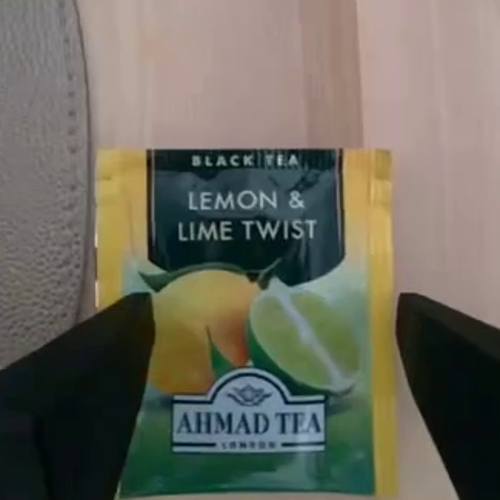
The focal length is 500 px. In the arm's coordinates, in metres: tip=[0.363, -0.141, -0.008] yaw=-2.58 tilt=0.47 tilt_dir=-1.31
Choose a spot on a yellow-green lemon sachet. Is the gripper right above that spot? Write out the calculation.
Yellow-green lemon sachet: pixel (248, 325)
Spot straight below the gripper: (277, 318)
Offset right in the image: about -0.008 m
Offset up in the image: about -0.001 m
Image right, in the arm's axes = (cos(yaw), sin(yaw)) = (cos(-2.58), sin(-2.58)) = (-0.846, -0.533)
Image up, in the arm's axes = (-sin(yaw), cos(yaw)) = (0.533, -0.846)
Move = offset right * image right + offset up * image up = -0.008 * (-0.846, -0.533) + (-0.001) * (0.533, -0.846) = (0.006, 0.005) m
Target = tip + move = (0.363, -0.141) + (0.006, 0.005) = (0.369, -0.136) m
Distance to move = sqrt(0.006^2 + 0.005^2) = 0.008 m
Lined up (within 0.02 m)? 0.008 < 0.02, so yes
